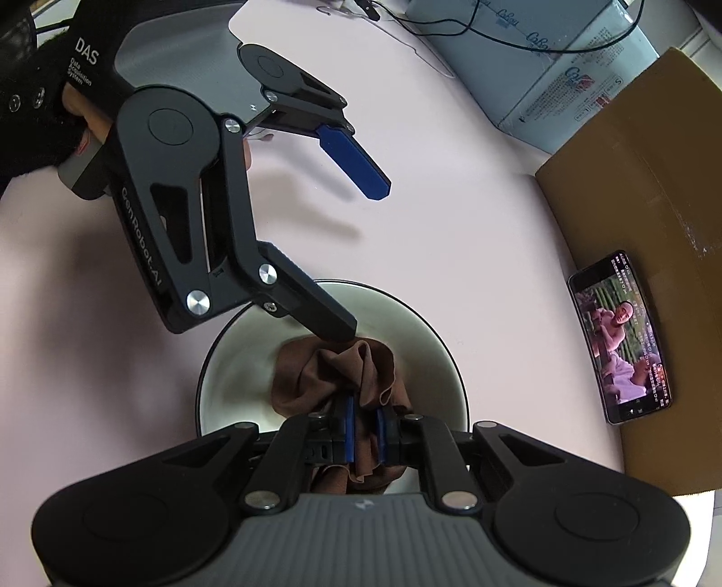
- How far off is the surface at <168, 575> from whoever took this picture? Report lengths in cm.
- 3.2 cm
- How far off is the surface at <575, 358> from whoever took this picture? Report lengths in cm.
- 27.7 cm
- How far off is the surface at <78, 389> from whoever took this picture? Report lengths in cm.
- 13.0 cm
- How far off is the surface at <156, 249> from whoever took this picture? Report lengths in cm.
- 8.1 cm
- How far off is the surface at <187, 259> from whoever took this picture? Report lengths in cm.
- 9.0 cm
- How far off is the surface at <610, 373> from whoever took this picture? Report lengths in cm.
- 27.0 cm
